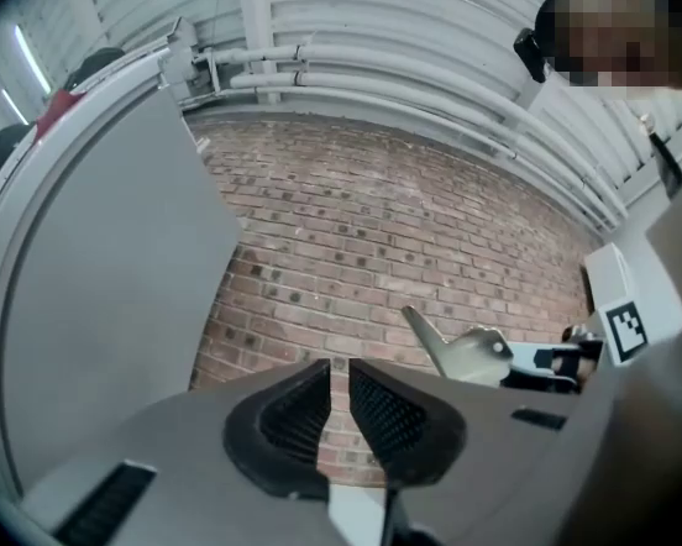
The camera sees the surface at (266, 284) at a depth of 60.8 cm.
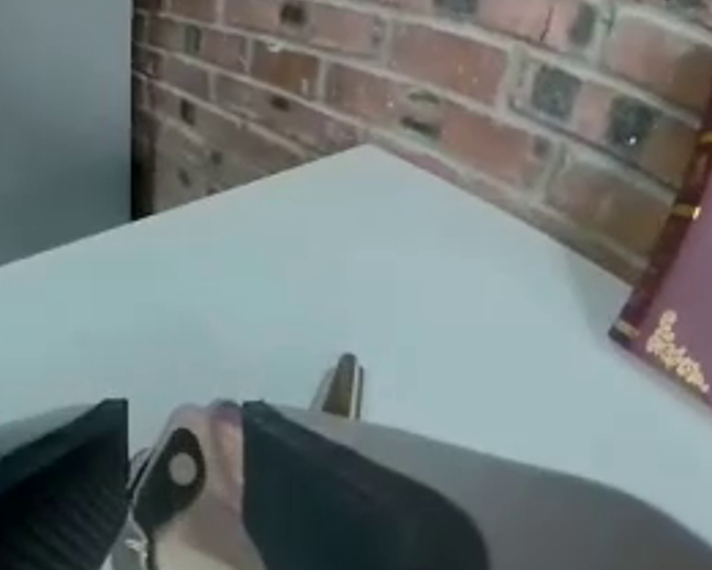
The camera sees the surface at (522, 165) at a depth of 37.3 cm.
